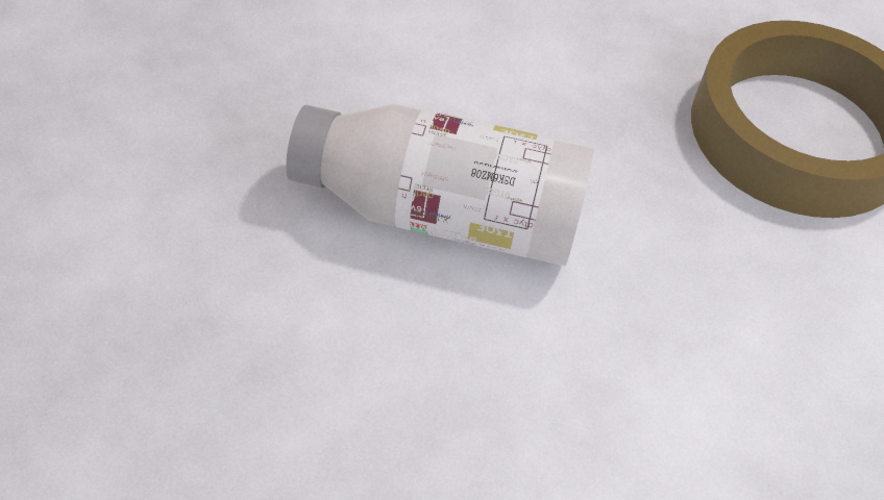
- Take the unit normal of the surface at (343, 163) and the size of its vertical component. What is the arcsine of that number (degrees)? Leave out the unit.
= 33
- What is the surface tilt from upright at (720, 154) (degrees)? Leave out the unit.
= 0
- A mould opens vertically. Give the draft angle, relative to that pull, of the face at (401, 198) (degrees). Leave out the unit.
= 19
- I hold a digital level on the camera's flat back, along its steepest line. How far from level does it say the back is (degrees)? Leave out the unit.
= 38
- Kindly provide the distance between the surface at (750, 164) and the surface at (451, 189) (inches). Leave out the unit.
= 5
